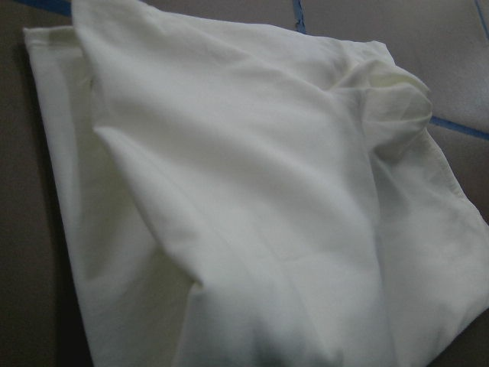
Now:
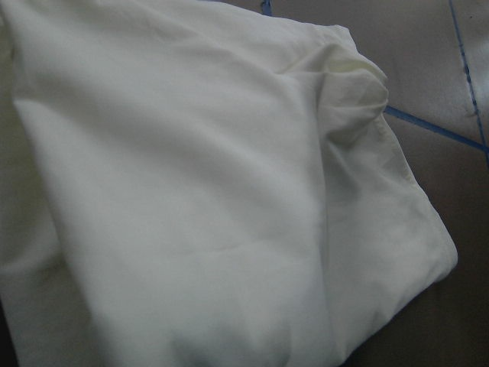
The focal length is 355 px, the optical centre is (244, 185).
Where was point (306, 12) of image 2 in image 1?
[338, 29]
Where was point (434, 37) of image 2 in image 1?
[463, 39]
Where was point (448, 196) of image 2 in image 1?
out of view
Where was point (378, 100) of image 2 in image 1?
[422, 113]
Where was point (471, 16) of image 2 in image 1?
out of view
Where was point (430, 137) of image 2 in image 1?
[471, 142]
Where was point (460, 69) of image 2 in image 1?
out of view
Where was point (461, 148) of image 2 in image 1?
out of view
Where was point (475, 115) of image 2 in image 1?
out of view
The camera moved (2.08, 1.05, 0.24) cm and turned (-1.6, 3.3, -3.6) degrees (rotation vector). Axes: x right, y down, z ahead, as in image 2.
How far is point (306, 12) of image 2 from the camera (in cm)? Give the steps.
Same point in image 1: (338, 29)
Lens distortion: small
Without the rotation = (338, 29) rotated by (1.6, -3.3, 3.6) degrees = (327, 25)
Shift in x = 327 - 306 = 21 px
Pixels from centre = 327 - 244 = 83 px
Depth = (focal length × move right - pixels from centre × move ahead) / shift = (355 × 2.08 - 83 × 0.24) / 21 = (738.4 - 19.92) / 21 = 718.48 / 21 = 34.2 cm
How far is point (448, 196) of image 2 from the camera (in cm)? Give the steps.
Same point in image 1: out of view, so can't triangulate
Depth ≈ 40.3 cm
